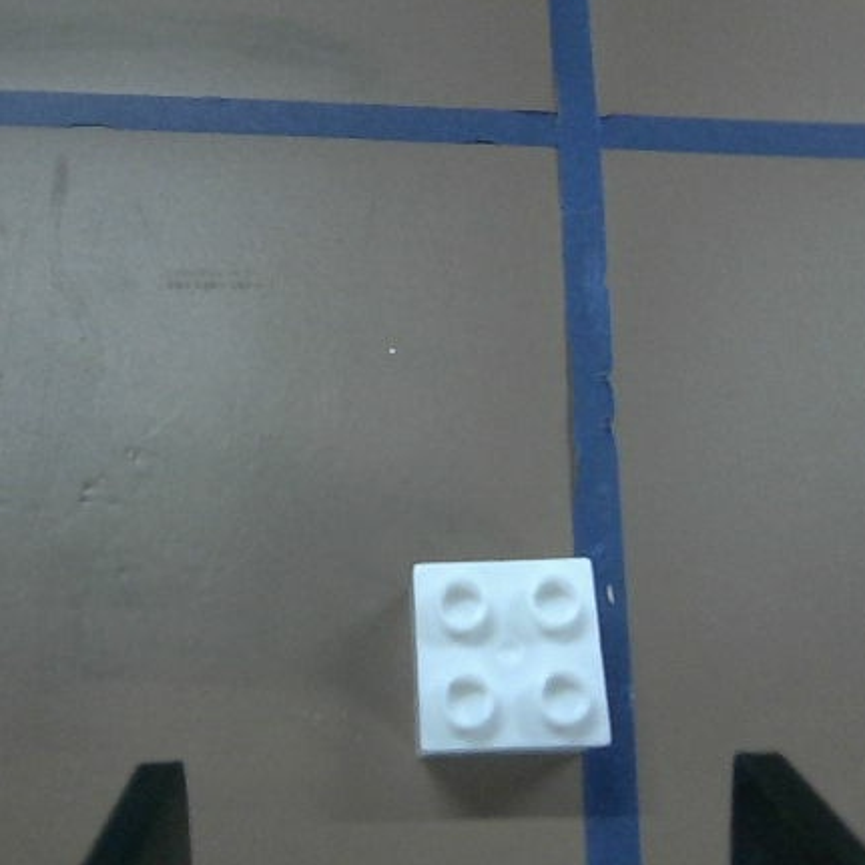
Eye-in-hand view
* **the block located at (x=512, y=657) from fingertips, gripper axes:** 10 millimetres right; 23 millimetres up; 1 millimetre forward
